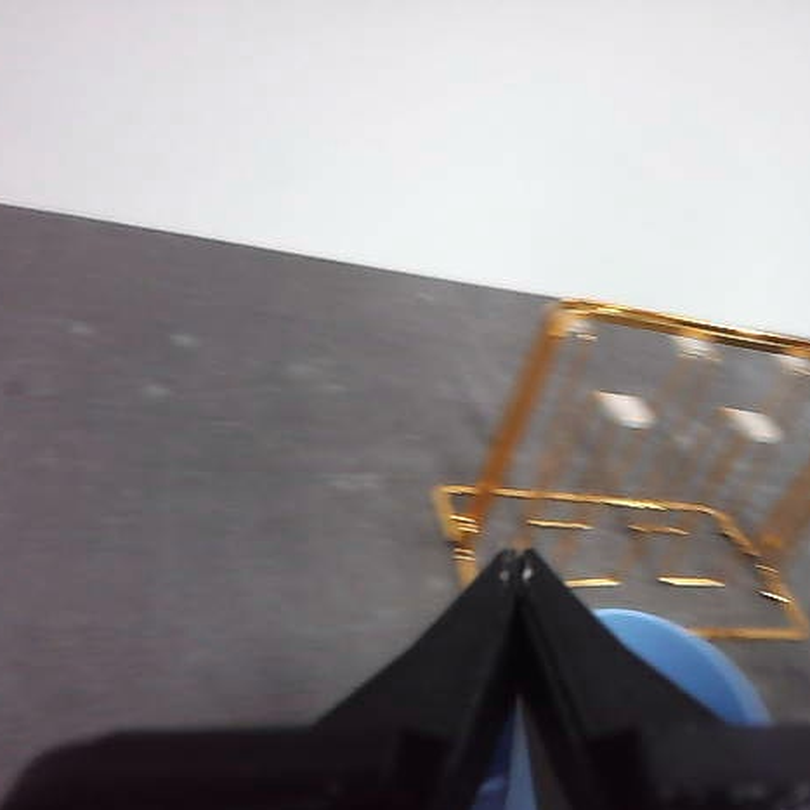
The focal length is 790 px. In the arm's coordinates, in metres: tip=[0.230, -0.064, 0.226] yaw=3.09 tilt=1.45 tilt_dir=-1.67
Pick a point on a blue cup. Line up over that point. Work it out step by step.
Blue cup: pixel (684, 659)
Where the gripper would land: below the image
Gap right in the image ≈ 0.104 m
Gap up in the image ≈ 0.119 m
Image right, in the arm's axes = (cos(yaw), sin(yaw)) = (cos(3.09), sin(3.09)) = (-0.999, 0.052)
Image up, in the arm's axes = (-sin(yaw), cos(yaw)) = (-0.052, -0.999)
Move = gap right * image right + gap up * image up = 0.104 * (-0.999, 0.052) + 0.119 * (-0.052, -0.999) = (-0.110, -0.113) m
New position = tip + move = (0.230, -0.064) + (-0.110, -0.113) = (0.120, -0.177) m
Distance to move = sqrt((-0.110)^2 + (-0.113)^2) = 0.158 m
Lined up to begin with (within 0.02 m)? 0.158 >= 0.02, so no
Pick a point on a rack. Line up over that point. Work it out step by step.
Rack: pixel (713, 330)
Where the gripper would land: below the image
Gap right in the image ≈ 0.119 m
Gap up in the image ≈ 0.276 m
Image right, in the arm's axes = (cos(yaw), sin(yaw)) = (cos(3.09), sin(3.09)) = (-0.999, 0.052)
Image up, in the arm's axes = (-sin(yaw), cos(yaw)) = (-0.052, -0.999)
Move = gap right * image right + gap up * image up = 0.119 * (-0.999, 0.052) + 0.276 * (-0.052, -0.999) = (-0.133, -0.270) m
New position = tip + move = (0.230, -0.064) + (-0.133, -0.270) = (0.097, -0.334) m
Distance to move = sqrt((-0.133)^2 + (-0.270)^2) = 0.301 m
Lined up to begin with (within 0.02 m)? 0.301 >= 0.02, so no
